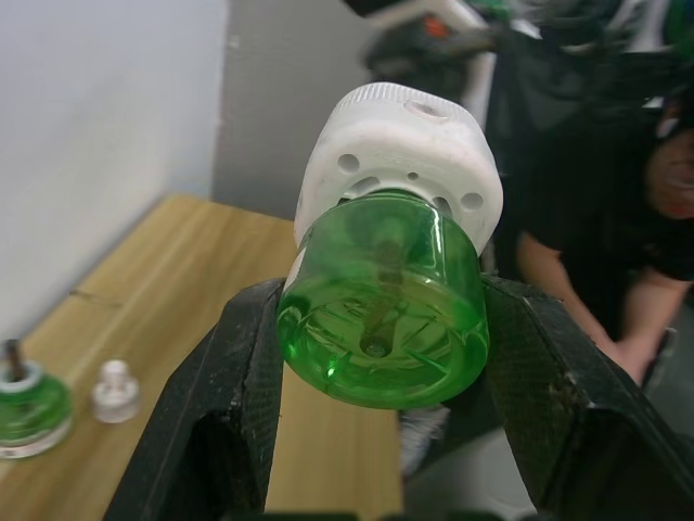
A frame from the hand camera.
Range to the heater at [400, 152]? Round it. -> Roughly 10 cm.
Who is nearer to the camera, the point at [48, 341] or the point at [582, 499]? -> The point at [582, 499] sits closer.
From this vantage point, how far off is the point at [450, 237]? Round it. -> Close to 9 cm.
What's the distance to the point at [60, 284] from the camera position? Round it. -> It's 35 cm away.
depth of the point at [162, 316] relative to the point at [541, 399], how much more
Round it. -> Roughly 29 cm.
Report the point-to-point distance between the point at [60, 284] and the heater at [400, 152]. Round it. -> Roughly 36 cm in a straight line.
Q: distance between the point at [541, 399] and the point at [450, 237]? Round it. -> About 4 cm.
What's the camera's distance to the point at [213, 390]? Round it. -> The depth is 6 cm.
